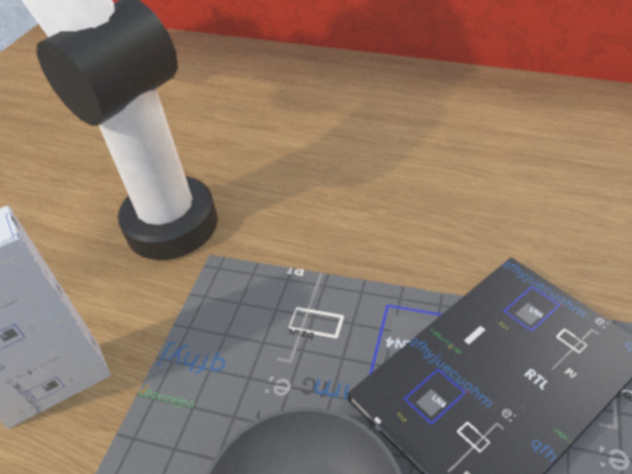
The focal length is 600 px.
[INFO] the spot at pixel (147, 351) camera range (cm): 53.4
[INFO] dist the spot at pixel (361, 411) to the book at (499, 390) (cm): 10.8
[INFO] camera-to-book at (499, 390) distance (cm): 46.0
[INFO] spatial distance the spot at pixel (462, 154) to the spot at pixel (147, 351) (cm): 39.8
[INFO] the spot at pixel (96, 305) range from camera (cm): 57.5
